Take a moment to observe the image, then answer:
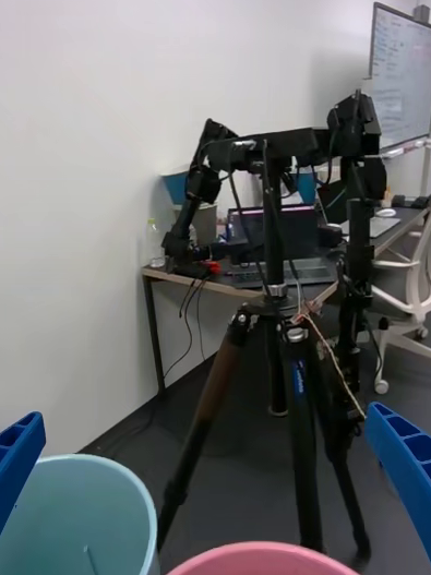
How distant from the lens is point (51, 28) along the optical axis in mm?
1363

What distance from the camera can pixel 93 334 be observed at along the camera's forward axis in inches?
67.57

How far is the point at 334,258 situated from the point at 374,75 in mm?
1735

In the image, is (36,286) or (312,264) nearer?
(36,286)

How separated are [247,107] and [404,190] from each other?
92.02 inches

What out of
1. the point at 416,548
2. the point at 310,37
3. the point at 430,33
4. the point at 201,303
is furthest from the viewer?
the point at 430,33

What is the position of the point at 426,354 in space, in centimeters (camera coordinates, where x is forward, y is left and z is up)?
(216.5, -105.8, -33.5)

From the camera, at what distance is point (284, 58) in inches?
96.95

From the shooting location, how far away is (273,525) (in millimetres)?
1376

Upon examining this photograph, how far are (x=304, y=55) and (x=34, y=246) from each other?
6.887 ft

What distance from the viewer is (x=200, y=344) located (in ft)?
7.460

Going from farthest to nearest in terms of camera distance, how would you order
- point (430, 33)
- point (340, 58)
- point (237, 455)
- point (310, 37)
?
point (430, 33), point (340, 58), point (310, 37), point (237, 455)

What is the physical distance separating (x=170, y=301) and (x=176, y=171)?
23.38 inches

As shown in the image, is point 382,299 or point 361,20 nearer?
point 382,299

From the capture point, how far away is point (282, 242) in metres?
0.697

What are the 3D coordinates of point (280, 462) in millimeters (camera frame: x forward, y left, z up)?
(1639, -252, -674)

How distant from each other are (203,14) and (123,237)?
1.054 m

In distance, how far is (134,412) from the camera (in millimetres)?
1987

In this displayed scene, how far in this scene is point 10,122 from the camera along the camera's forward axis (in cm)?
131.1

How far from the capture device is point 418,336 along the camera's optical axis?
8.132 ft

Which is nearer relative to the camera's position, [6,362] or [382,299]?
[6,362]

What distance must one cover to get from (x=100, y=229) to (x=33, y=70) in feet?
1.888

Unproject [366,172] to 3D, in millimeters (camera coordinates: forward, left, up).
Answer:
(603, -209, 159)
